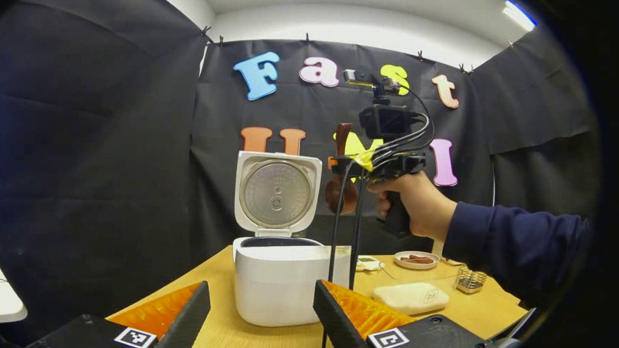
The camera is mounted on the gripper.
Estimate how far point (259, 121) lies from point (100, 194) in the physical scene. 78.7 centimeters
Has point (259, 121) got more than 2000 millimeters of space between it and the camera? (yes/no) no
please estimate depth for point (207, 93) 100.9 centimeters
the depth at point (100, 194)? 50.7 centimeters
